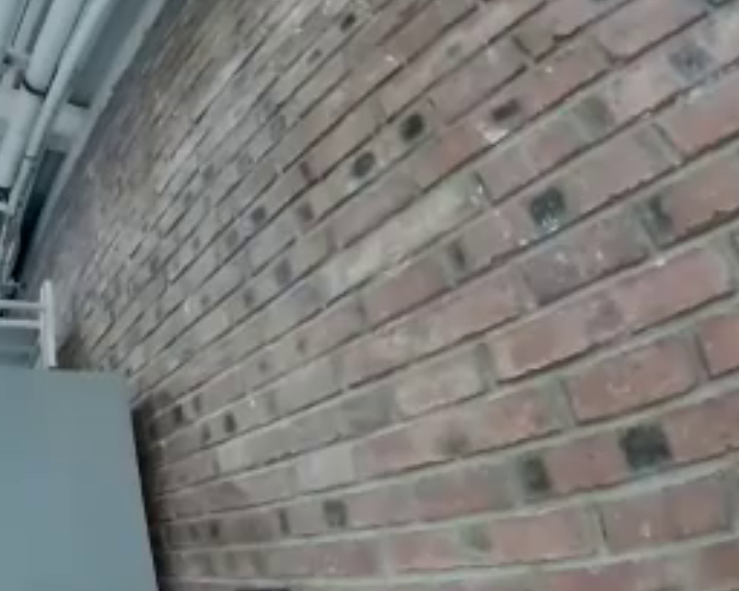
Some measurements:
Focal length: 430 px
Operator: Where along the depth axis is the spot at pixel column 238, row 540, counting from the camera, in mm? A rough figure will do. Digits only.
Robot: 621
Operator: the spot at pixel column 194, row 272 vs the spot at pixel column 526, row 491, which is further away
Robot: spot at pixel column 194, row 272
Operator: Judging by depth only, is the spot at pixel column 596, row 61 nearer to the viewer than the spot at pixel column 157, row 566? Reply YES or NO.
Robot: YES.
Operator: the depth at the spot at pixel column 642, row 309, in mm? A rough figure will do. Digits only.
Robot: 378
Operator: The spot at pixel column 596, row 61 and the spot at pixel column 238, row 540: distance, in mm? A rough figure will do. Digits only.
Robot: 805
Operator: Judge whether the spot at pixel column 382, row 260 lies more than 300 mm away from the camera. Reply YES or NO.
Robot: YES.
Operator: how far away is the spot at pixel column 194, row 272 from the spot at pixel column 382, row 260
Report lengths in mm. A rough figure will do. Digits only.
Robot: 430
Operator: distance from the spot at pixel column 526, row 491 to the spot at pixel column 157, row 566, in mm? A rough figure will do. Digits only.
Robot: 818
